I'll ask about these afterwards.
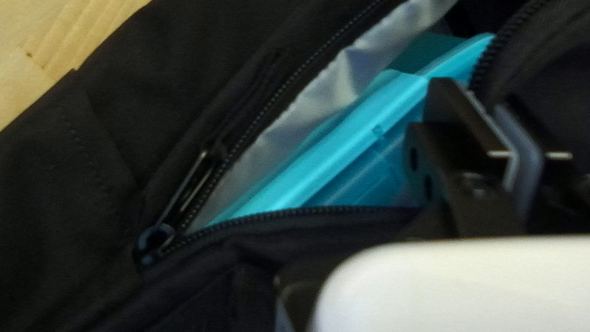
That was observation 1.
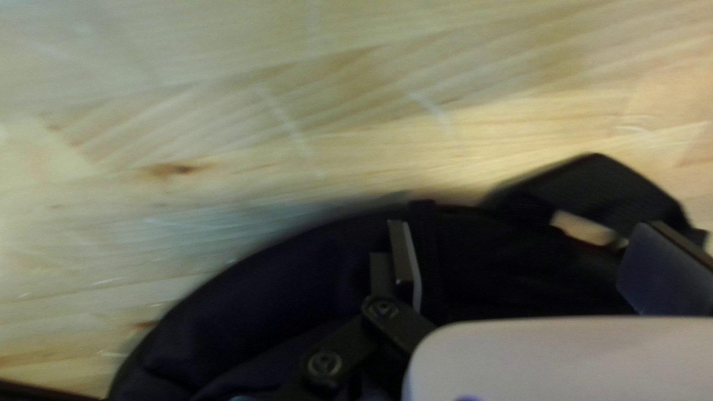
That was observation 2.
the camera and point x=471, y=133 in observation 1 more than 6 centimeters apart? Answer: yes
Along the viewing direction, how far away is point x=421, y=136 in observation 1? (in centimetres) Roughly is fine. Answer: About 14 centimeters.
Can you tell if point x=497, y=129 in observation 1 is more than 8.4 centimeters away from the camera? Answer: yes
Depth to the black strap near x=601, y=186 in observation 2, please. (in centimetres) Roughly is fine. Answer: Its depth is about 16 centimeters.
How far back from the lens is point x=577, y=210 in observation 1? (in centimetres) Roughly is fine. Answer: Looks like 12 centimeters.
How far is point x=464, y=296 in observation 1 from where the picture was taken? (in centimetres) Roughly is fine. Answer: It's roughly 8 centimeters from the lens.
